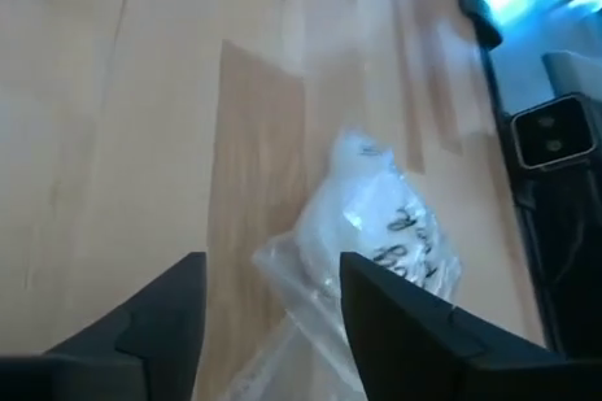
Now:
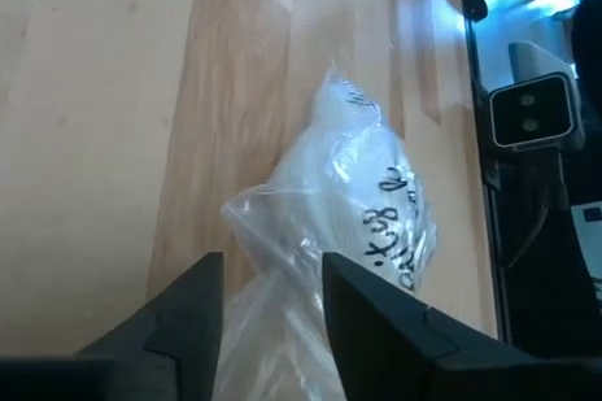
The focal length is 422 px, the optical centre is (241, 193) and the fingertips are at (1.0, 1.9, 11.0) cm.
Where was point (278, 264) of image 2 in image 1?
[303, 301]
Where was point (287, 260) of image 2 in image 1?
[310, 297]
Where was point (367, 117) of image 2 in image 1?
[377, 166]
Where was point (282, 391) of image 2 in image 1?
out of view
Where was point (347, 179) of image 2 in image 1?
[358, 223]
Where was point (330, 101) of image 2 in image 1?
[343, 156]
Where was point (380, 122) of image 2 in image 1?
[390, 167]
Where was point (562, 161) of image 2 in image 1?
[595, 176]
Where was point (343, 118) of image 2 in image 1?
[354, 170]
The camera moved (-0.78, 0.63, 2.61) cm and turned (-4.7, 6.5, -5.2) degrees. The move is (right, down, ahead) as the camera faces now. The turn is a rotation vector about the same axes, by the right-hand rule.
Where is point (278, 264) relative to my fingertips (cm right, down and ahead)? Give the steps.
In image 1: (303, 301)
Lens distortion: small
With the camera's turn undone = (303, 301) rotated by (4.7, -6.5, 5.2) degrees = (246, 267)
Parallax in x = 246 - 278 = -32 px
Pixels from centre = 246 - 241 = 5 px
Depth = (focal length * move right - pixels from centre * move ahead) / parallax = (422 * (-0.78) - 5 * 2.61) / (-32) = (-329.16 - 13.05) / (-32) = -342.21 / (-32) = 10.7 cm
Right of the camera = (x - centre x) * depth / focal length = (278 - 241) * 10.7 / 422 = 0.9 cm
Down from the camera = (y - centre y) * depth / focal length = (264 - 193) * 10.7 / 422 = 1.8 cm
From the fingertips = (right, down, depth) - fingertips = (0.9, 1.8, 10.7) - (1.0, 1.9, 11.0) = (-0.1, -0.1, -0.3) cm
Between the fingers? yes
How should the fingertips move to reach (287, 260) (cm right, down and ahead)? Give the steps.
In image 1: (310, 297)
Lens distortion: small
With the camera's turn undone = (310, 297) rotated by (4.7, -6.5, 5.2) degrees = (253, 264)
Parallax in x = 253 - 287 = -34 px
Pixels from centre = 253 - 241 = 12 px
Depth = (focal length * move right - pixels from centre * move ahead) / parallax = (422 * (-0.78) - 12 * 2.61) / (-34) = (-329.16 - 31.32) / (-34) = -360.48 / (-34) = 10.6 cm
Right of the camera = (x - centre x) * depth / focal length = (287 - 241) * 10.6 / 422 = 1.2 cm
Down from the camera = (y - centre y) * depth / focal length = (260 - 193) * 10.6 / 422 = 1.7 cm
From the fingertips = (right, down, depth) - fingertips = (1.2, 1.7, 10.6) - (1.0, 1.9, 11.0) = (0.2, -0.2, -0.4) cm
Between the fingers? yes
